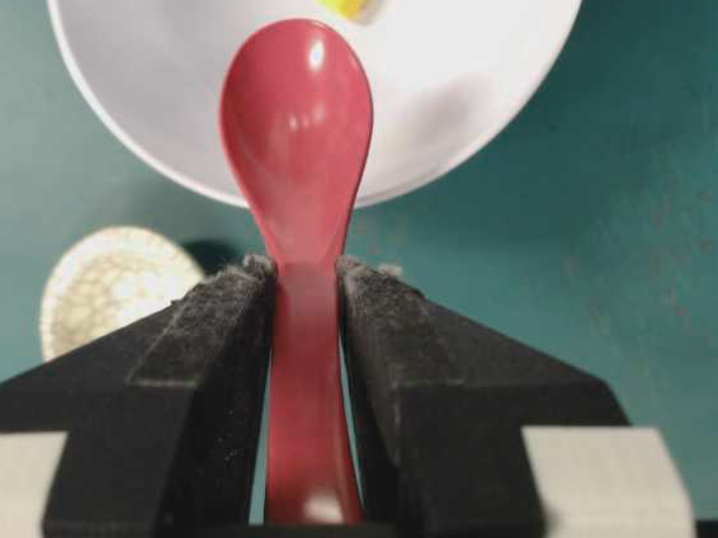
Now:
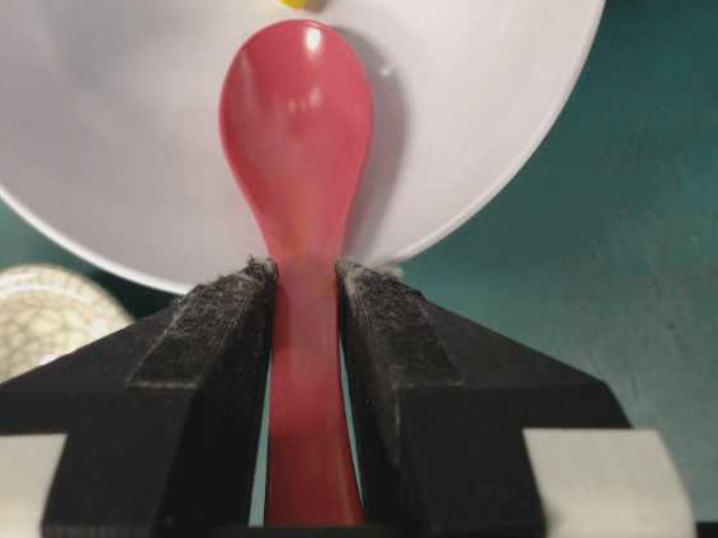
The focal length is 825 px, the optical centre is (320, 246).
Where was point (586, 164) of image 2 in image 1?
[589, 152]
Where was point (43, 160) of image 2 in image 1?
[147, 117]
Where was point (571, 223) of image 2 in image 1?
[578, 203]
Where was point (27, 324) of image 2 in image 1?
[109, 286]
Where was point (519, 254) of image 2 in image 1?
[534, 230]
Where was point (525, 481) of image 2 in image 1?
on the gripper
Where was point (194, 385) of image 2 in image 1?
on the gripper
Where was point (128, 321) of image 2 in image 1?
[199, 277]
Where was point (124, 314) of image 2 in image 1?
[196, 269]
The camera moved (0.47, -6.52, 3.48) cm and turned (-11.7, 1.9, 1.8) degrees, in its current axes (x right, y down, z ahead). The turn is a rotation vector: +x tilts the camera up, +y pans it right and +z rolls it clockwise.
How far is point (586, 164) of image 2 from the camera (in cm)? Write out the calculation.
In image 1: (589, 152)
Lens distortion: small
With the camera's turn undone = (589, 152) rotated by (11.7, -1.9, -1.8) degrees = (565, -32)
Disparity in y = -32 - 164 = -196 px
Pixels from centre = -32 - 246 = -278 px
Depth = (focal length × move down - pixels from centre × move ahead) / disparity = (825 × (-6.52) - (-278) × 3.48) / (-196) = (-5379 - (-967.44)) / (-196) = -4411.56 / (-196) = 22.5 cm
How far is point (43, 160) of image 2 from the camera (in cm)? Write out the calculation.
In image 1: (147, 117)
Lens distortion: small
With the camera's turn undone = (147, 117) rotated by (11.7, -1.9, -1.8) degrees = (101, -59)
Disparity in y = -59 - 160 = -219 px
Pixels from centre = -59 - 246 = -305 px
Depth = (focal length × move down - pixels from centre × move ahead) / disparity = (825 × (-6.52) - (-305) × 3.48) / (-219) = (-5379 - (-1061.4)) / (-219) = -4317.6 / (-219) = 19.7 cm
